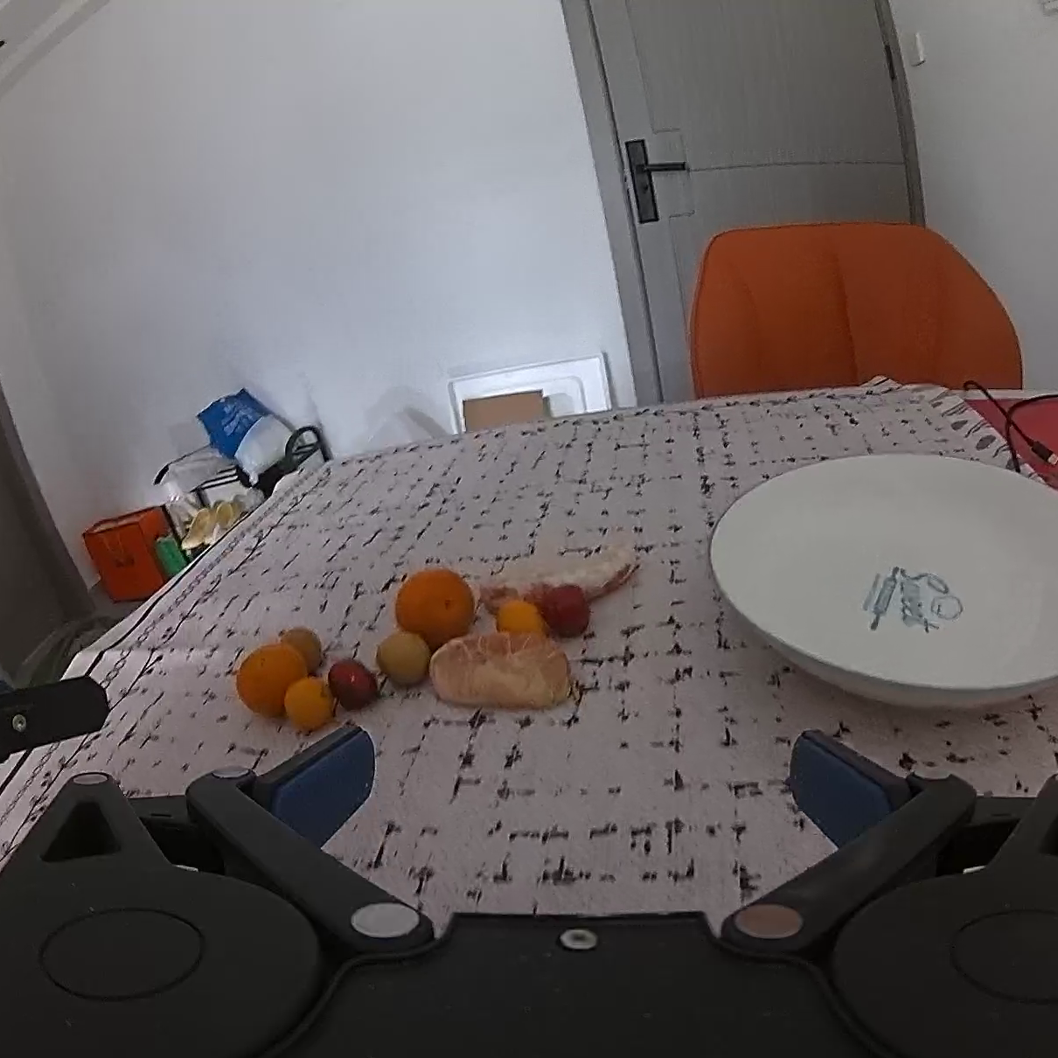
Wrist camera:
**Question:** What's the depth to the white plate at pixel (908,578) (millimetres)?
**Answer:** 299 millimeters

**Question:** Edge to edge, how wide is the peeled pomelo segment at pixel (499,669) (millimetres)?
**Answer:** 35 millimeters

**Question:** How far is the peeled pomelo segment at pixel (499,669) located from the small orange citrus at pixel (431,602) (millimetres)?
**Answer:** 62 millimeters

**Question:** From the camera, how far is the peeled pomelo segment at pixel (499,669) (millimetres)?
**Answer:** 288 millimeters

